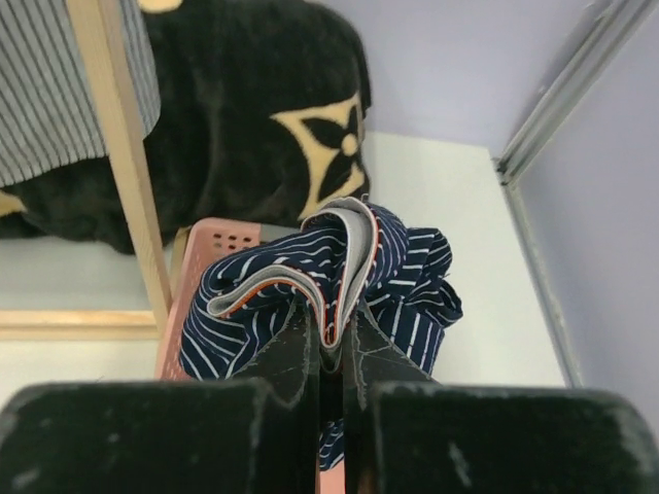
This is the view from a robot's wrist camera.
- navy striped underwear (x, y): [399, 268]
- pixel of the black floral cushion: [244, 124]
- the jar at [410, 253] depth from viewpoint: Not found
